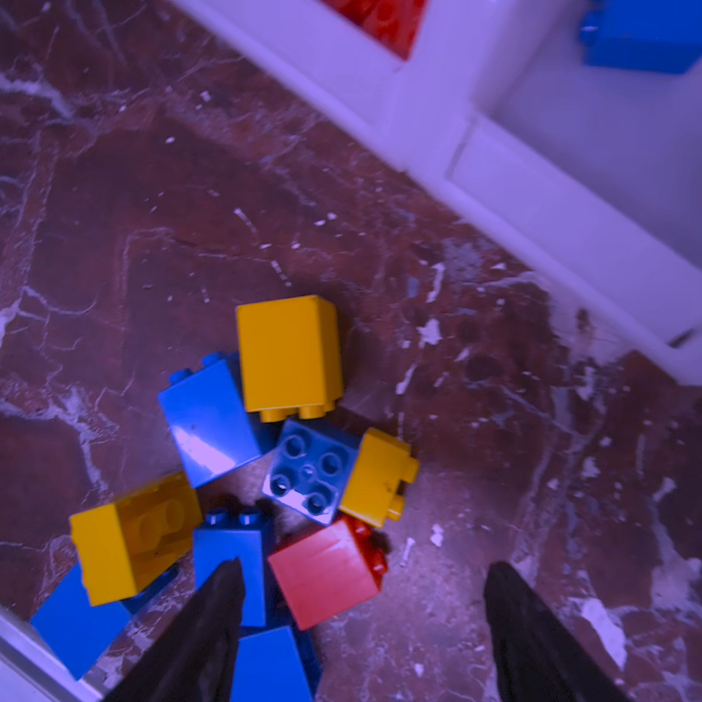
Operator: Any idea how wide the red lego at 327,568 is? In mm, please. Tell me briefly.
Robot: 43 mm
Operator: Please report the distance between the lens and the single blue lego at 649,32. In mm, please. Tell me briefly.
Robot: The depth is 139 mm.
